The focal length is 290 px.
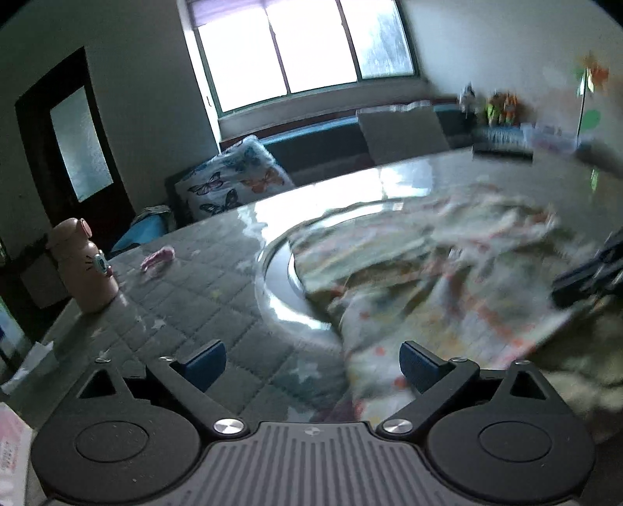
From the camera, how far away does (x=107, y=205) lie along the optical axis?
6.249 feet

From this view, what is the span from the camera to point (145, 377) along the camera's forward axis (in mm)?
84

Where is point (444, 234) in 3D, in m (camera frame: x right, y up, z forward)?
(0.150, 0.044, 0.308)

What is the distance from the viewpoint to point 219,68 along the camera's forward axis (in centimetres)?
206.1

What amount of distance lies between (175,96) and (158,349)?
6.477ft

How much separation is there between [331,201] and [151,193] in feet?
5.968

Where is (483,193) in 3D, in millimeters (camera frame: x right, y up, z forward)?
(256, 121, 373)

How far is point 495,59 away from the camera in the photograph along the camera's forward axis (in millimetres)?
1343

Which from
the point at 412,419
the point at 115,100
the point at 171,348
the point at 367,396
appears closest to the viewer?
the point at 412,419

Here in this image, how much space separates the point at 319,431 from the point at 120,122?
227.7 cm

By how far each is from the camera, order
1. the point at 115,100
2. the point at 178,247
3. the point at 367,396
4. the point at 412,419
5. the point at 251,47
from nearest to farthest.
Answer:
the point at 412,419 → the point at 367,396 → the point at 178,247 → the point at 115,100 → the point at 251,47

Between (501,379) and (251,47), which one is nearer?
(501,379)

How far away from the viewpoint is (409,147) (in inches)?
67.74

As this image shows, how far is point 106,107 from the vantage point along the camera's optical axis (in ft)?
4.612

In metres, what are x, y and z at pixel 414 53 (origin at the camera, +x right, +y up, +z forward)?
(1.039, 2.265, 2.208)

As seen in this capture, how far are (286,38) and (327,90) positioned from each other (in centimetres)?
69.3

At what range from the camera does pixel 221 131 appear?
7.246 feet

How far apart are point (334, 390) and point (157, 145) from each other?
2081mm

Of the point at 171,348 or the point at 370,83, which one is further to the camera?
the point at 370,83

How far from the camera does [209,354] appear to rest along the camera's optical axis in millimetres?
117

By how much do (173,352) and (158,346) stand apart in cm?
2.7

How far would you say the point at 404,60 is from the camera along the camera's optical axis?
227.5cm

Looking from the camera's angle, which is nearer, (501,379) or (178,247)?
(501,379)
